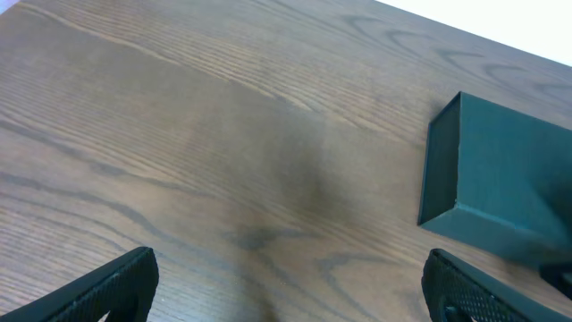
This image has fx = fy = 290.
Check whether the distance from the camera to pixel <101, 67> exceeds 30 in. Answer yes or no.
no
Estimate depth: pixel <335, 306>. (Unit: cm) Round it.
Looks like 32 cm.
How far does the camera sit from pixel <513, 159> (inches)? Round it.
I'd say 14 in.
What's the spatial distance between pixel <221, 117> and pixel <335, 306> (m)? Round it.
It's about 0.29 m.
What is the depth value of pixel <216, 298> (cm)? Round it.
It's 31 cm away.
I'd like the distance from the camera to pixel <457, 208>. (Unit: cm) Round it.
Its depth is about 32 cm.
